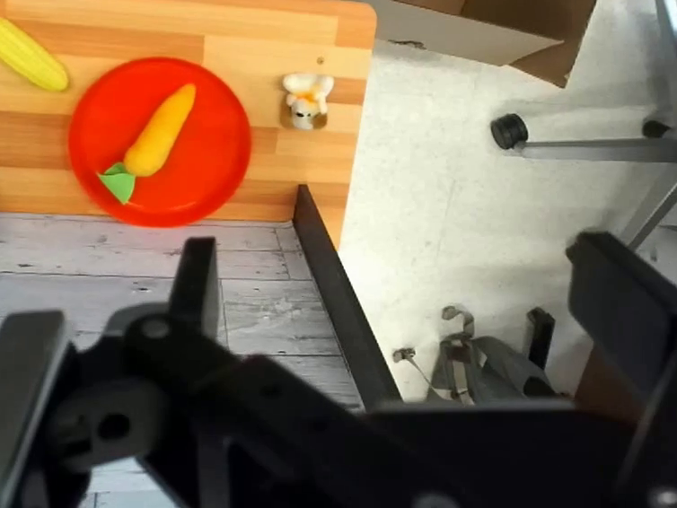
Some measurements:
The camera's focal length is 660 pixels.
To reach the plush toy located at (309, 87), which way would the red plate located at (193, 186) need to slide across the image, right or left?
right
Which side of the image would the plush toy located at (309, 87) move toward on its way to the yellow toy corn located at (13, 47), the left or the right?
left
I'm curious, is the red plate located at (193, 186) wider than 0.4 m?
no
